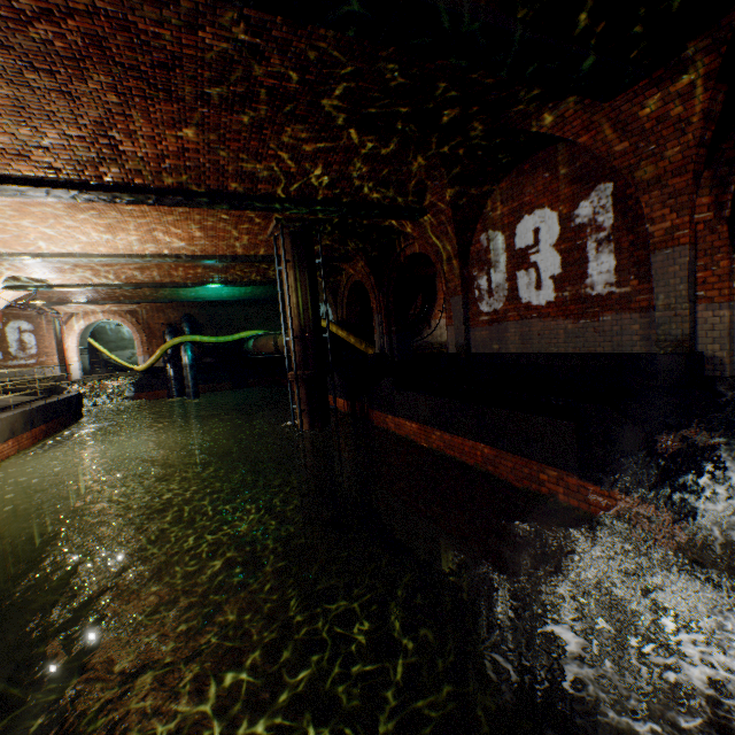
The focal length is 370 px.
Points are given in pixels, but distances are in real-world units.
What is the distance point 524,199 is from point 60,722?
1344 cm

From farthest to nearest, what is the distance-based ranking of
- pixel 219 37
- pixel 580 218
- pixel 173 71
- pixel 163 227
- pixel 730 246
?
1. pixel 163 227
2. pixel 580 218
3. pixel 730 246
4. pixel 173 71
5. pixel 219 37

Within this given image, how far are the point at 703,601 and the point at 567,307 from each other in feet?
16.4

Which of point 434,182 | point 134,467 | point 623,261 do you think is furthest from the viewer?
point 134,467

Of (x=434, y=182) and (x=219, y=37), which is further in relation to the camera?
(x=434, y=182)

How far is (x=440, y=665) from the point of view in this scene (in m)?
6.78

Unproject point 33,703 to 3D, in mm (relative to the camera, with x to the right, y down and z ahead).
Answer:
(-6348, 6391, 6992)

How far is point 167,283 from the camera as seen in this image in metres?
15.7

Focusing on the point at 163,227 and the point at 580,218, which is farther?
the point at 163,227

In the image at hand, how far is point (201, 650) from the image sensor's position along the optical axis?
26.6ft

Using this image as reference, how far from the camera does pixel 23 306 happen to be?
17203 mm

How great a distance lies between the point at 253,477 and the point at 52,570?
8.64 m

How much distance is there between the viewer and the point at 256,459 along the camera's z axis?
2127 cm

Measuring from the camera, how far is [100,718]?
6.75 metres

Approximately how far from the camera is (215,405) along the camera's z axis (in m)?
23.8

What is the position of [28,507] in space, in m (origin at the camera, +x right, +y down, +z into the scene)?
(-10.39, 4.27, 11.25)

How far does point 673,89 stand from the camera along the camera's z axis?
4.61 metres

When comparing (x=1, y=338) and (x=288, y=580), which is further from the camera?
(x=1, y=338)

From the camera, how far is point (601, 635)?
4816 millimetres

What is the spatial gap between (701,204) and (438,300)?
16177mm

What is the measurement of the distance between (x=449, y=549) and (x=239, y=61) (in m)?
8.94

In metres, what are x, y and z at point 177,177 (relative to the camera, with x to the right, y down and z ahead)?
(-3.44, -3.44, 6.66)

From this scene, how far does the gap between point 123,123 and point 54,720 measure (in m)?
10.3
